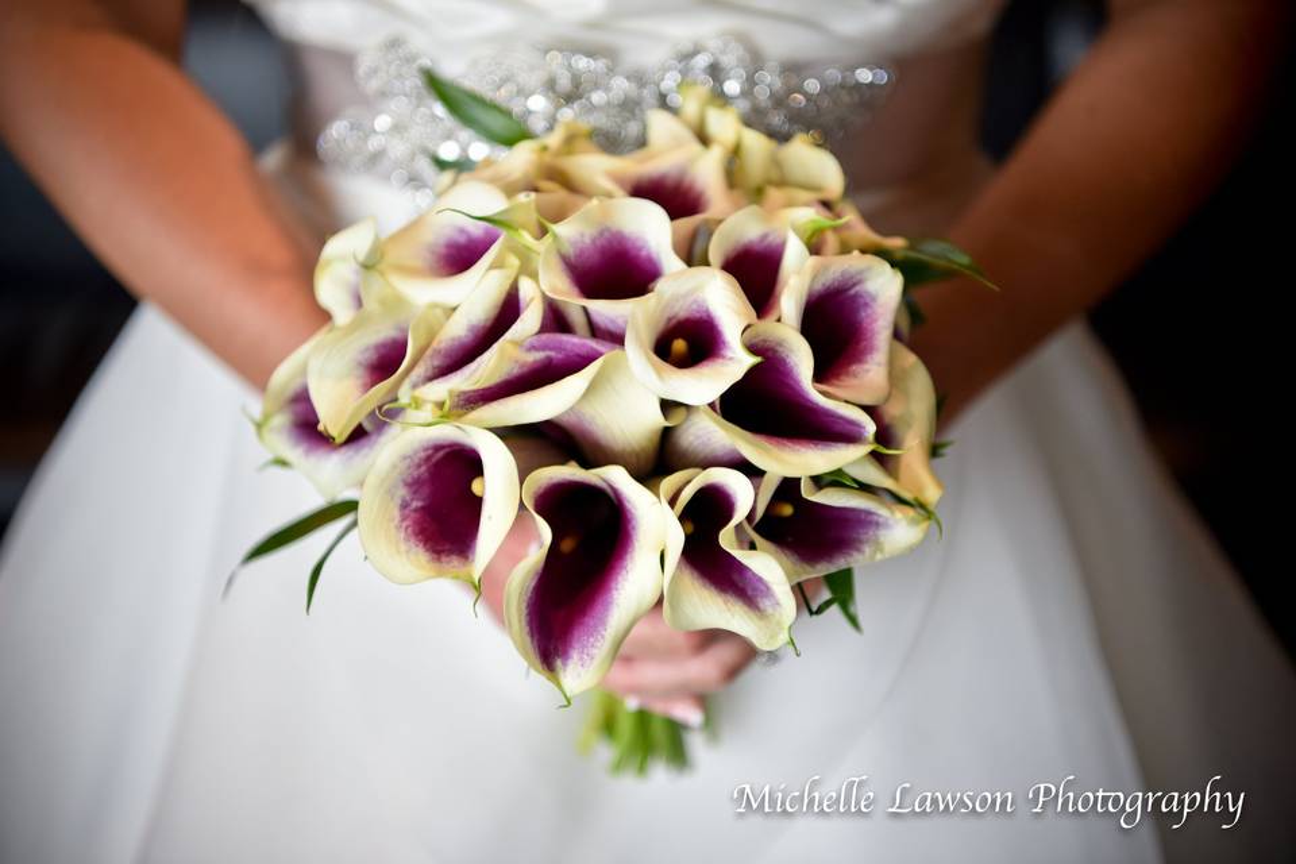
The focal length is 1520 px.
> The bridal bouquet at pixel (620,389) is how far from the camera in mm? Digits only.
532
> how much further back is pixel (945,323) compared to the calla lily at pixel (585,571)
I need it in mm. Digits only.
215
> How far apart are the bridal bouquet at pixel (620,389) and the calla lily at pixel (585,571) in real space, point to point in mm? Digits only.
72
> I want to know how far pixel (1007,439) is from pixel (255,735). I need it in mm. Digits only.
435
